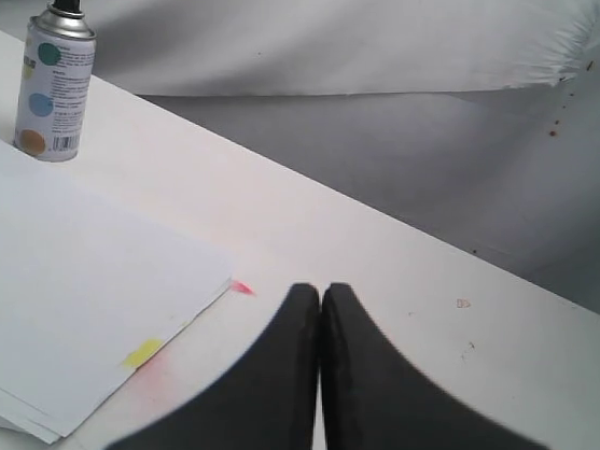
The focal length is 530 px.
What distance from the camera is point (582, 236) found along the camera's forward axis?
888mm

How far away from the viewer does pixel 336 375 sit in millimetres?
82

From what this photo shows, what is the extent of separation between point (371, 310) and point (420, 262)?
14.3cm

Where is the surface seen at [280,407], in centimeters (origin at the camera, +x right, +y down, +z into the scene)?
(-0.2, 2.3, 6.8)

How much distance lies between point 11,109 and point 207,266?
1.067 ft

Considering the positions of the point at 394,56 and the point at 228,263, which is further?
the point at 394,56

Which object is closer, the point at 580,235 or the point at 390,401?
the point at 390,401

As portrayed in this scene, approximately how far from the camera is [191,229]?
522 millimetres

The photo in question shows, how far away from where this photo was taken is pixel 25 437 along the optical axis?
29.8 centimetres

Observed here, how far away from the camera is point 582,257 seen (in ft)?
2.953

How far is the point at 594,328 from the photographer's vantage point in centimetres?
62.2

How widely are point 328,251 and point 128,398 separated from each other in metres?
0.282

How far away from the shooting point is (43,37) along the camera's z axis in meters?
0.473

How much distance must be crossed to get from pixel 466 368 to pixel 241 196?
302mm

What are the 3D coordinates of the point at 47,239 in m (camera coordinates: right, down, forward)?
(-0.204, 0.011, 0.439)

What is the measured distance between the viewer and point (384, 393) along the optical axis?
73 mm

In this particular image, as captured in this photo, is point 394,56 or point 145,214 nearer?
point 145,214
